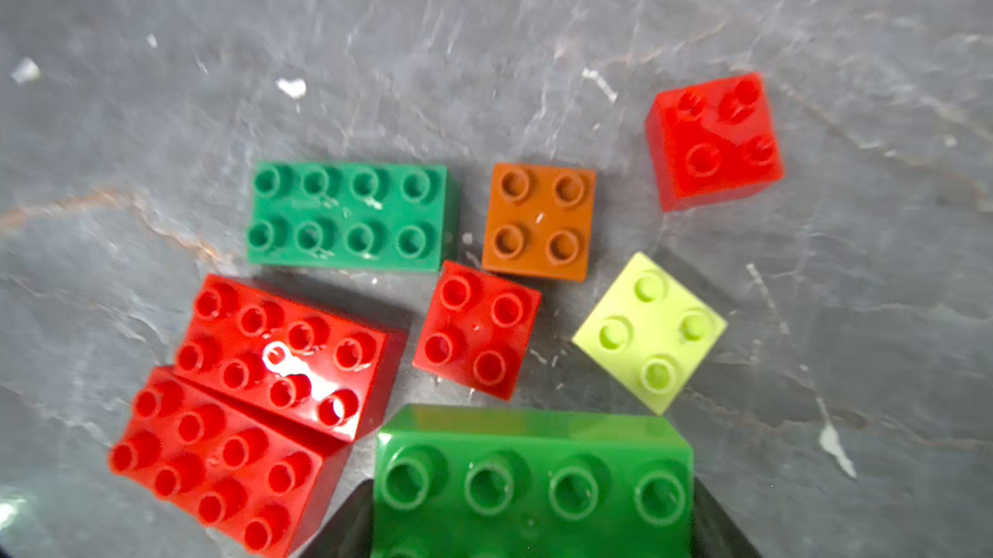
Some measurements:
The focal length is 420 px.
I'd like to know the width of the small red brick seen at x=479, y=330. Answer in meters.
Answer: 0.031 m
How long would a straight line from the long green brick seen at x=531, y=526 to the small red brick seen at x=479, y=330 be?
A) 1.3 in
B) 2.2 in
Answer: B
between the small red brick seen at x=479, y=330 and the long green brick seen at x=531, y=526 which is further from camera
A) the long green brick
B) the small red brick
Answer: B
